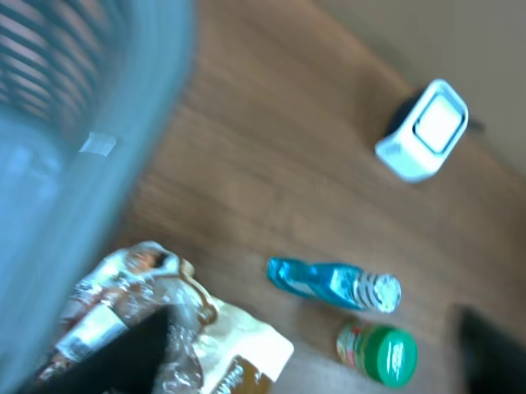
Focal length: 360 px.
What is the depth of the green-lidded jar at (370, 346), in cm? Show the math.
Physical size ≈ 9.8 cm
Edges: (341, 333), (415, 367)
Size in the image = √((415 − 341)² + (367 − 333)²) = 81 px
Depth = focal length × physical size ÷ size in the image = 360 × 9.8 ÷ 81 = 43.6 cm
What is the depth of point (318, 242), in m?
0.47
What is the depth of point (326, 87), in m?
0.52
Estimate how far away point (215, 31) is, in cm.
43.7
